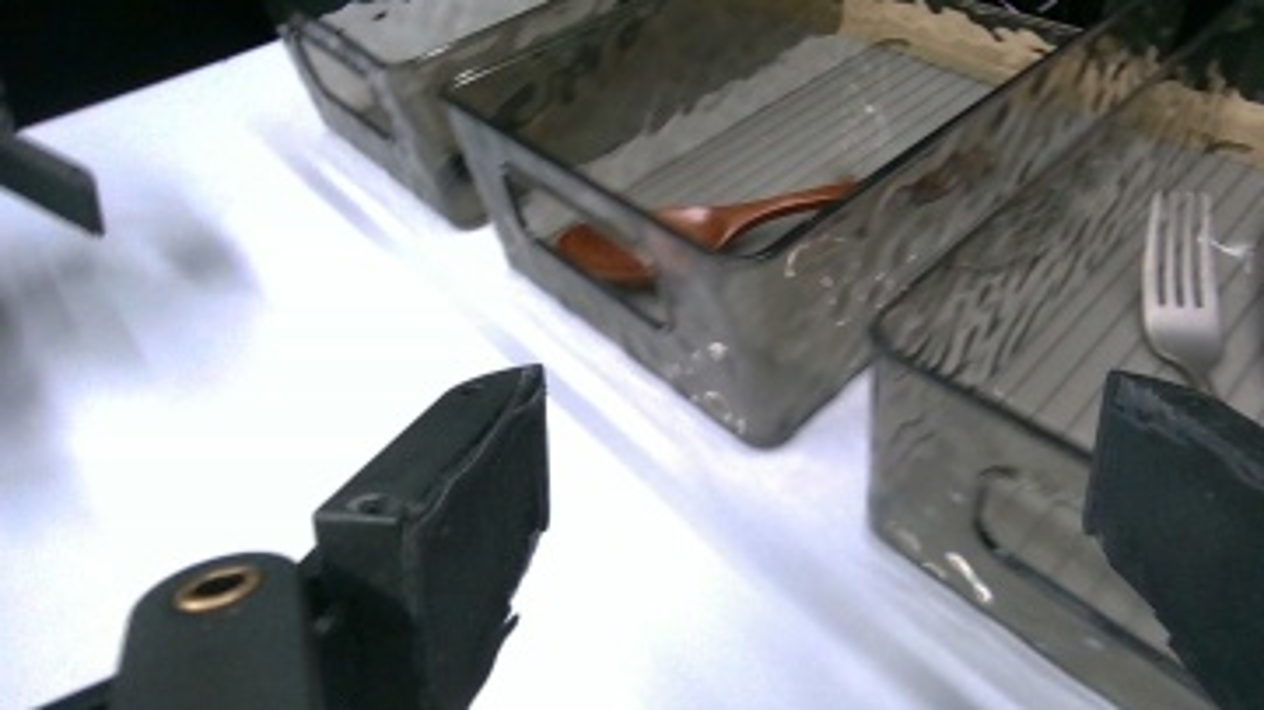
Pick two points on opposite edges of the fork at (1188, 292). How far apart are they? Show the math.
Actual span ≈ 2.4 cm
Edges: (1143, 292), (1216, 292)
Span in pixels = 1216 - 1143 = 73 px
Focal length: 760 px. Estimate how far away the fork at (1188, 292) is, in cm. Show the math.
Depth = focal length × actual span / span in pixels = 760 × 2.4 / 73 = 25.0 cm
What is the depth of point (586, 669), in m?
0.192
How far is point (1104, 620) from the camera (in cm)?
16.0
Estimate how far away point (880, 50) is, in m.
0.416
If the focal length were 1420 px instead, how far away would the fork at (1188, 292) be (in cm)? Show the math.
Depth = focal length × actual span / span in pixels = 1420 × 2.4 / 73 = 46.7 cm
